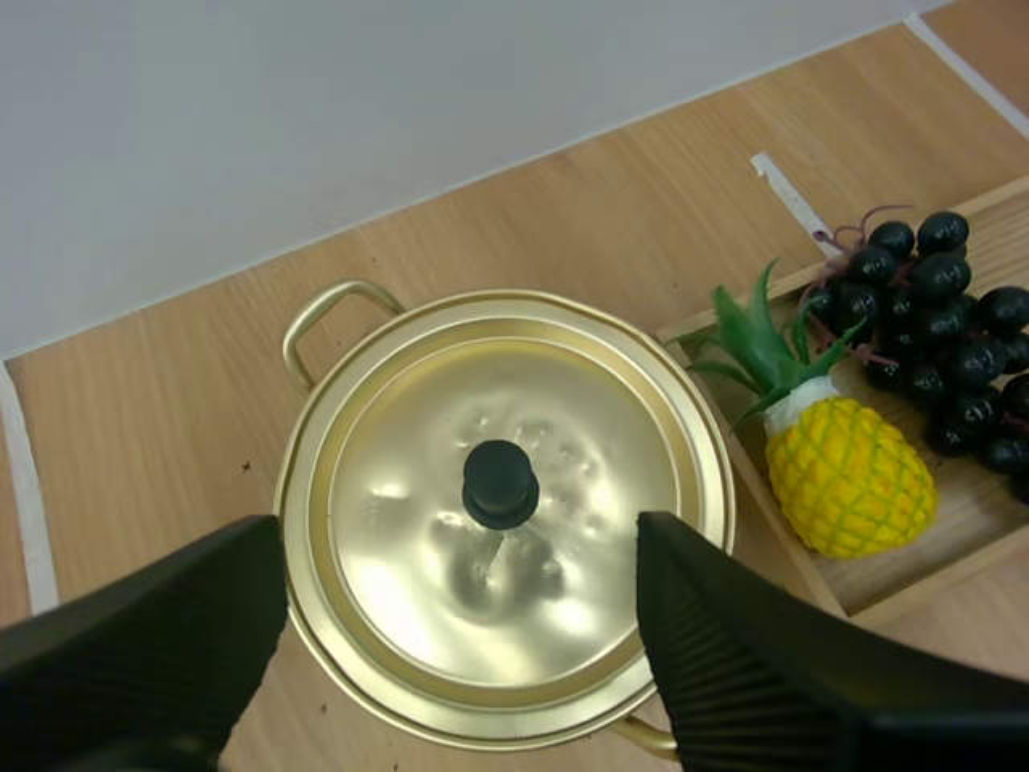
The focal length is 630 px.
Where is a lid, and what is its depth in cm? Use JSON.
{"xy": [532, 533], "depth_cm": 22.4}
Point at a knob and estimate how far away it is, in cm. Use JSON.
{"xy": [499, 483], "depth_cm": 20.8}
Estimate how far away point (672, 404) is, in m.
0.246
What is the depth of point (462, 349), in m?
0.262
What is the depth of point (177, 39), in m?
0.241
